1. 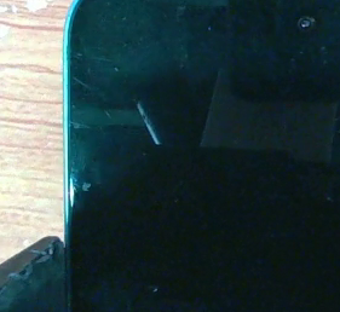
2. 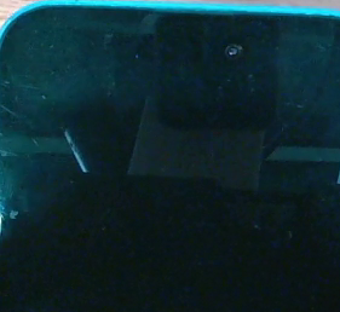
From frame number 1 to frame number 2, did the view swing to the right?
yes

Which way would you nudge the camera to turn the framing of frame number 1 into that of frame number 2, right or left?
right

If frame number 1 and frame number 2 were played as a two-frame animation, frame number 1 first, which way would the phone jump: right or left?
left

